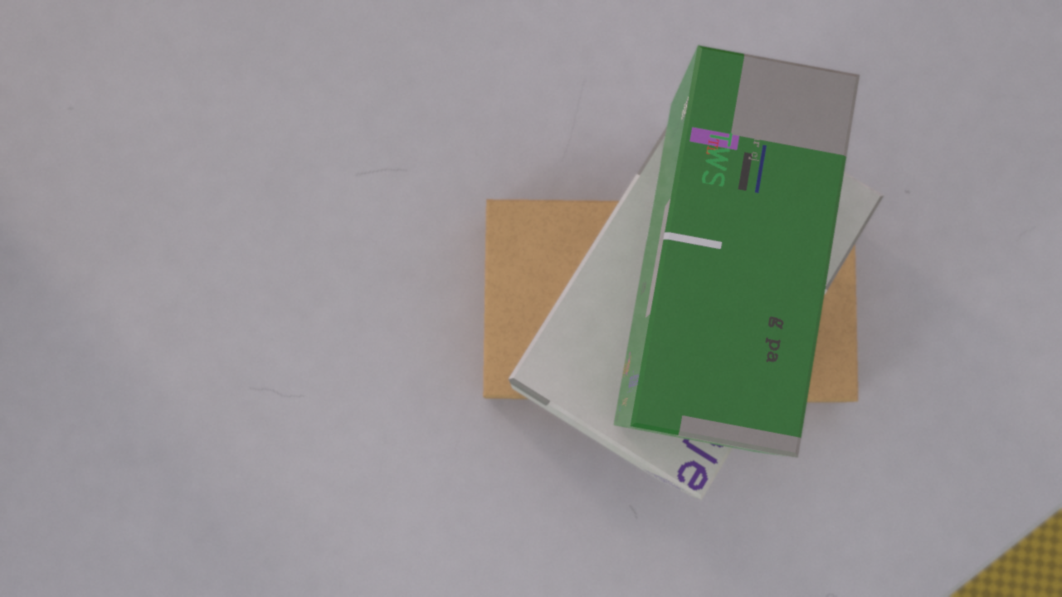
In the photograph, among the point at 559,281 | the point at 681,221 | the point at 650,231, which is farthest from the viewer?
the point at 559,281

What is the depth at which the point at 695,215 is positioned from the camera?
7.87 inches

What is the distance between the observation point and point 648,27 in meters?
0.34

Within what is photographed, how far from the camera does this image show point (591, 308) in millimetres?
238

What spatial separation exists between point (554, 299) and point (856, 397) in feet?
0.28

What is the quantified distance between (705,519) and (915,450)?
0.210 feet

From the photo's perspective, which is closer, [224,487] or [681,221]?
[681,221]

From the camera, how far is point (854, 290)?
0.31 meters

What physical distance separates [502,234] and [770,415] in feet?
0.44

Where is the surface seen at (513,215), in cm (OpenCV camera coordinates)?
(-0.5, -2.3, 31.4)

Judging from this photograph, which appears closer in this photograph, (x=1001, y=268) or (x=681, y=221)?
(x=681, y=221)

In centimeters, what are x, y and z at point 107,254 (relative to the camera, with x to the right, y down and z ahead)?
(-12.4, -1.3, 33.3)

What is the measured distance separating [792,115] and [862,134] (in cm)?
14.6

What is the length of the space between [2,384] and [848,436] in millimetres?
245

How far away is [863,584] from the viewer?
1.062 ft

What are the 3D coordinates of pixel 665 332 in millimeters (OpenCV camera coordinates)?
(23, 6, 198)

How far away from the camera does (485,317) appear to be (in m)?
0.31

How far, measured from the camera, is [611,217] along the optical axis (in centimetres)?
24.1

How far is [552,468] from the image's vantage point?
1.073 feet

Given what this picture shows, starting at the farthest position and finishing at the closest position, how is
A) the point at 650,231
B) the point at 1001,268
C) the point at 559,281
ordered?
1. the point at 1001,268
2. the point at 559,281
3. the point at 650,231

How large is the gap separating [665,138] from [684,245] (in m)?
0.05

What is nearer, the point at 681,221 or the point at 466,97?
the point at 681,221

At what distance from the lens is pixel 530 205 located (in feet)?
1.03
